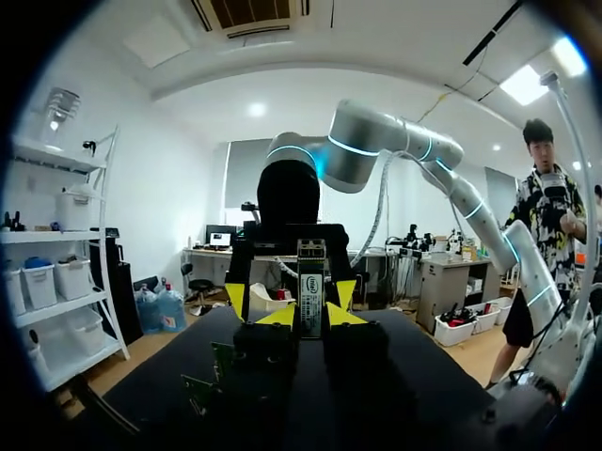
<question>Please report the distance between the lens and the point at (173, 321). I need it in m.</question>
<answer>1.41 m</answer>
<question>I'd like the distance from the camera to the point at (187, 129). I need it in m.</question>
<answer>2.26 m</answer>
<question>What is the Euclidean distance between the point at (406, 343) and the point at (214, 125)? I need it in m.</question>
<answer>3.22 m</answer>
<question>Can you see whether the point at (241, 189) or the point at (277, 304) is farther from the camera?</question>
<answer>the point at (241, 189)</answer>
<question>Which lies at the greater depth: the point at (214, 125) or the point at (406, 343)?</question>
<answer>the point at (214, 125)</answer>
